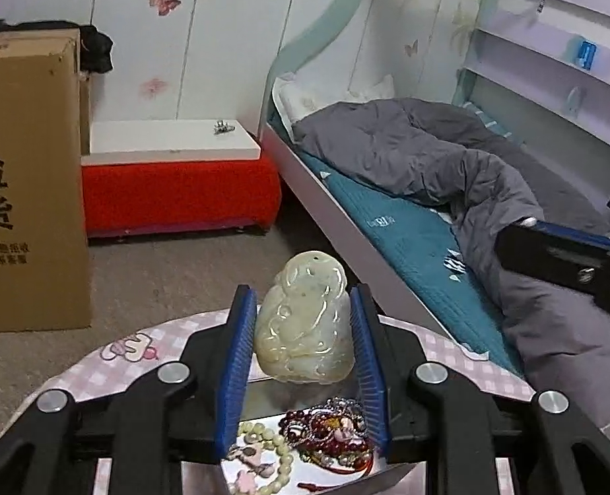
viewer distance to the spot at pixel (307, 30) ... 5 feet
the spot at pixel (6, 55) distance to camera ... 2 feet
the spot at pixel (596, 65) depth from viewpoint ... 4 feet
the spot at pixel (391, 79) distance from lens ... 6 feet
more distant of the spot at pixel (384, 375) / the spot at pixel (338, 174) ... The spot at pixel (338, 174)
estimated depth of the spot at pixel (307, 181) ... 5 feet
